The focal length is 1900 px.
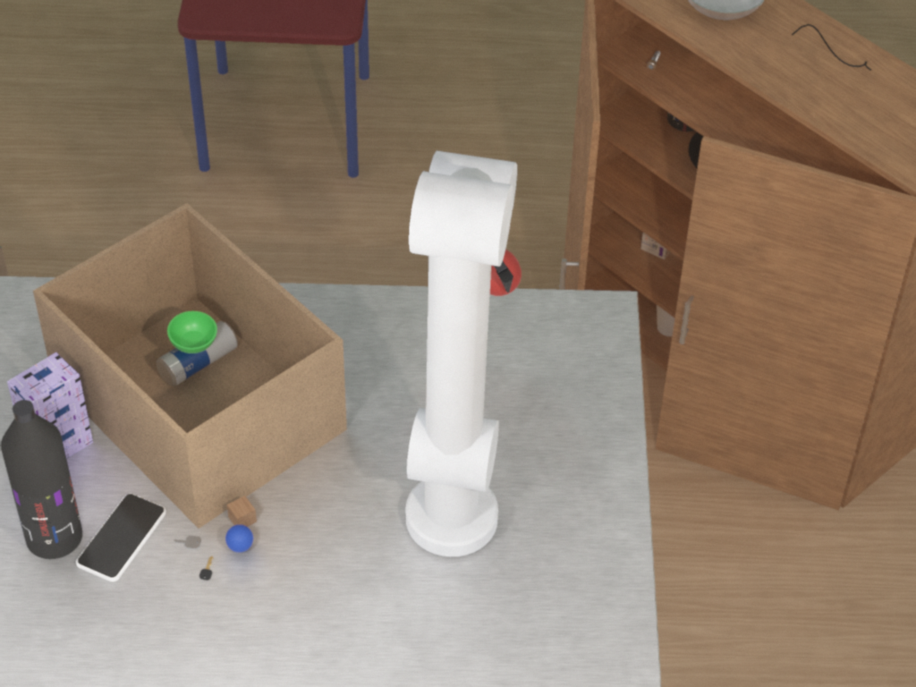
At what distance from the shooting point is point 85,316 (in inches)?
121.62

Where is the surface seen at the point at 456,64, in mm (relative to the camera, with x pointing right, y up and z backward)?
(-4, 753, -5127)

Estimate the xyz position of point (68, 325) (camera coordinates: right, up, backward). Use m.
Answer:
(-0.602, 0.028, -2.932)

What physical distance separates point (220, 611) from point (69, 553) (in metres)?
0.261

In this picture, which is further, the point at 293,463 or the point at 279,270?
the point at 279,270

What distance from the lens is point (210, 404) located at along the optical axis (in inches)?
122.52

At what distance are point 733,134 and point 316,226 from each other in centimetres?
126.3

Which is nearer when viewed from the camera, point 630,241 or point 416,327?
point 416,327

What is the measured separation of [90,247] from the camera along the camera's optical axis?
15.253 feet

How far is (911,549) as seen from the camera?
160.86 inches

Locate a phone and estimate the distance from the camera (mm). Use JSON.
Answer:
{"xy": [121, 537], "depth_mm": 2927}

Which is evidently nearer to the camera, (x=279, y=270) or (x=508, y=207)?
(x=508, y=207)

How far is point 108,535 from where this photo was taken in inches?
115.29

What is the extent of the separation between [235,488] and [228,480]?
0.032m

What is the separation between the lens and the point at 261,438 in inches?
115.15

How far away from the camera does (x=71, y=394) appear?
294.7cm

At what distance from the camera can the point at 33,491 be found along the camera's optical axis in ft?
9.116

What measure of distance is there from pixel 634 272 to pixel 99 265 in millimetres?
1635

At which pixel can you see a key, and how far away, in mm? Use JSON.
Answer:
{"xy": [190, 542], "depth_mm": 2928}
